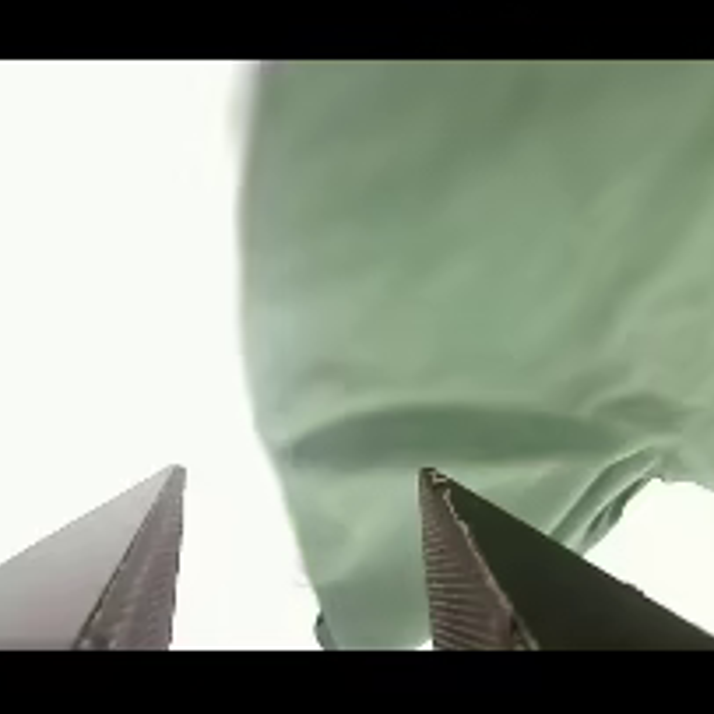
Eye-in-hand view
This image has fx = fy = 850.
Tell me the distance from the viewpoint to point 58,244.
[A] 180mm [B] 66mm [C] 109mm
A

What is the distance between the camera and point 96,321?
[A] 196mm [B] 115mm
A

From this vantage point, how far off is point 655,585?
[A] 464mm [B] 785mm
A

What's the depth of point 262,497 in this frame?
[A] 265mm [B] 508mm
A

